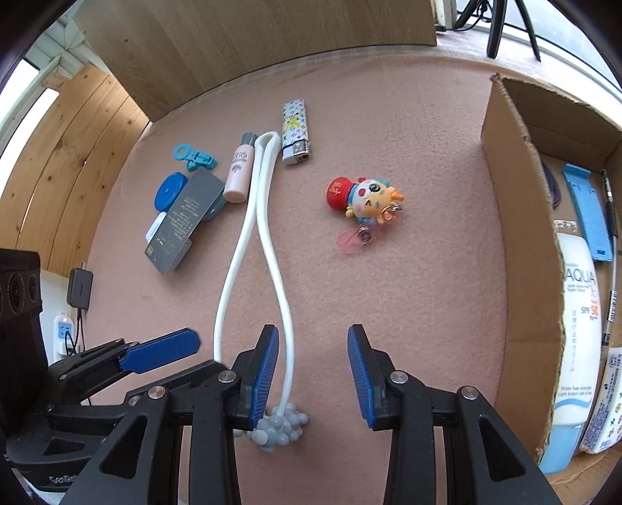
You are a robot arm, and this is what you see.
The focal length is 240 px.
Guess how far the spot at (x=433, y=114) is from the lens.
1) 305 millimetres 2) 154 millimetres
2)
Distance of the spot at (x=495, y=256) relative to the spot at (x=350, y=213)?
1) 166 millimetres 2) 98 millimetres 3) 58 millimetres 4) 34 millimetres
2)
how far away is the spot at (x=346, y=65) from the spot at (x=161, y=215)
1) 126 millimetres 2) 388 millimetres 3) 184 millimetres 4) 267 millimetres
4)
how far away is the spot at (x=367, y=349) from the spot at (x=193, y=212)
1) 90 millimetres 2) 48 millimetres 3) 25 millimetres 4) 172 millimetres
4)
